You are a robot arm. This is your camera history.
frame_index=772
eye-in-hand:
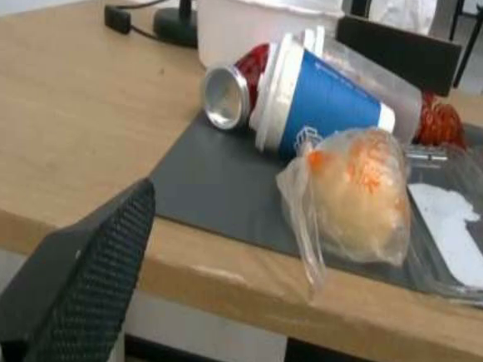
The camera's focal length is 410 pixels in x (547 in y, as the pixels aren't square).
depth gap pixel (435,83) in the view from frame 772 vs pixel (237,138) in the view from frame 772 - 0.29 metres
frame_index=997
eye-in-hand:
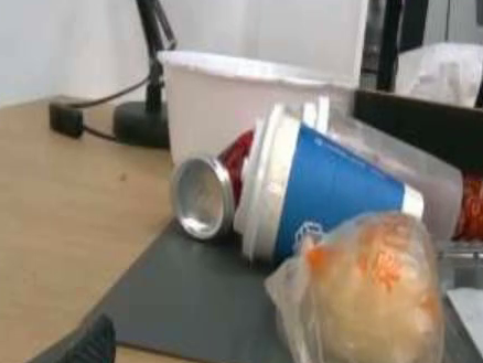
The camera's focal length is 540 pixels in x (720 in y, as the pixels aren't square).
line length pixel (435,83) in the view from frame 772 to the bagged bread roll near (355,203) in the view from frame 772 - 0.53 metres
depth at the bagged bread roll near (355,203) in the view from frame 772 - 0.25 metres
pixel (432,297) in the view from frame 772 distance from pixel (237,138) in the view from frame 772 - 0.21 metres
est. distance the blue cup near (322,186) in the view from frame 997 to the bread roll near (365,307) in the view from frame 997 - 0.10 metres
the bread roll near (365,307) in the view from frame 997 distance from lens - 0.26 metres
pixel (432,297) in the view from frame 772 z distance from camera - 0.25 metres
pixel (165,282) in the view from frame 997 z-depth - 0.33 metres
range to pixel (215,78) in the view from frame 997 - 0.51 metres
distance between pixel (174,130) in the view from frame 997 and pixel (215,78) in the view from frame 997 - 0.08 metres
